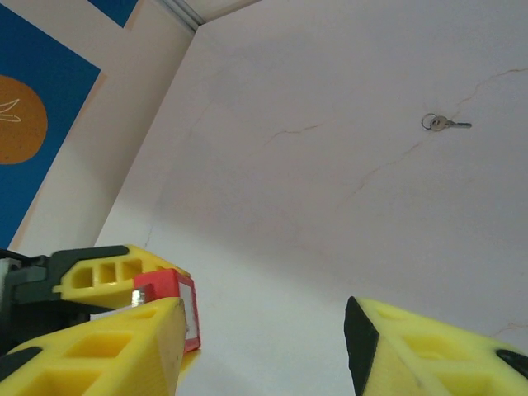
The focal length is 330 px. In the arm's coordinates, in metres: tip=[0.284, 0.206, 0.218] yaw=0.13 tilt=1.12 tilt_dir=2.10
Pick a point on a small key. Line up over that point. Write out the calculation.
Small key: pixel (441, 123)
Where the gripper would land: (439, 354)
Offset right in the picture ≈ 0.048 m
Offset up in the picture ≈ 0.193 m
Picture right, in the arm's axes = (cos(yaw), sin(yaw)) = (cos(0.13), sin(0.13)) = (0.992, 0.130)
Picture up, in the arm's axes = (-sin(yaw), cos(yaw)) = (-0.130, 0.992)
Move = offset right · picture right + offset up · picture up = 0.048 · (0.992, 0.130) + 0.193 · (-0.130, 0.992) = (0.023, 0.198) m
Target = tip + move = (0.284, 0.206) + (0.023, 0.198) = (0.307, 0.404) m
Distance to move = √(0.023² + 0.198²) = 0.199 m
Lined up already (within 0.02 m)? 0.199 ≥ 0.02, so no
